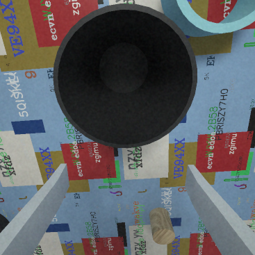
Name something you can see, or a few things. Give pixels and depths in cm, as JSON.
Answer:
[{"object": "cylinder", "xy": [161, 227], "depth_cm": 27.1}, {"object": "cup", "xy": [125, 75], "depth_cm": 20.6}]

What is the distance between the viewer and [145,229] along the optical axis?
32.0 cm

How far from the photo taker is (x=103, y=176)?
0.272 metres

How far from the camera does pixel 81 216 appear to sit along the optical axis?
305mm

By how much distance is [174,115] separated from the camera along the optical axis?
0.414ft

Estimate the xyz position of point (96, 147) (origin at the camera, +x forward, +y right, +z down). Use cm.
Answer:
(25.1, -4.4, 2.8)

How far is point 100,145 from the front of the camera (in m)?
0.249

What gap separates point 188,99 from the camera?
115 millimetres

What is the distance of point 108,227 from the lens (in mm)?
317

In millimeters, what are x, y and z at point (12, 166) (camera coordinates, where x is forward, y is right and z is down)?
(260, -171, 58)

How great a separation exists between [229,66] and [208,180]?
0.550ft

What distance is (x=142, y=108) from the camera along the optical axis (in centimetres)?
16.7
